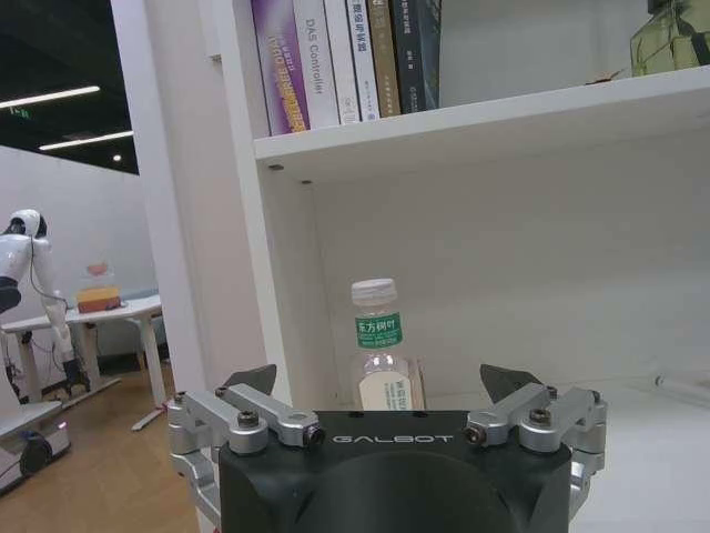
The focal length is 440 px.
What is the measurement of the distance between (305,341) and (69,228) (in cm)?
430.7

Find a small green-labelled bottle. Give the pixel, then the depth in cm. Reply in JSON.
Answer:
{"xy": [379, 348], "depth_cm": 38.7}

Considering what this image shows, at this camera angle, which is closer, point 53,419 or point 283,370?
point 283,370

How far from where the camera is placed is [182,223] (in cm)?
66.5

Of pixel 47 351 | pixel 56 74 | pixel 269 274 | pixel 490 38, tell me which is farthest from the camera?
pixel 56 74

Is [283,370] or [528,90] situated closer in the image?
[283,370]

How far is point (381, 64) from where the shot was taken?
429 mm

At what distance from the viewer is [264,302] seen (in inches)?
16.04

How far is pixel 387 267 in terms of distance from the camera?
636 mm

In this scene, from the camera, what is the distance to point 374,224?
0.63 meters

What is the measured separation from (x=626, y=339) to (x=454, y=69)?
44.7cm

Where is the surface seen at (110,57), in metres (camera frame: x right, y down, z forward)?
(-2.676, -2.347, 4.707)

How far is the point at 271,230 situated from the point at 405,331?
298 mm

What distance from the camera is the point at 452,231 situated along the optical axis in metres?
0.62

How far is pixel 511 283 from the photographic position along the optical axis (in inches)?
24.38

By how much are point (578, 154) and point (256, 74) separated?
43.4 centimetres

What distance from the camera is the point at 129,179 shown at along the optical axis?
485.3 cm

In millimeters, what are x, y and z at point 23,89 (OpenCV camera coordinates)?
(-3958, -2186, 5154)
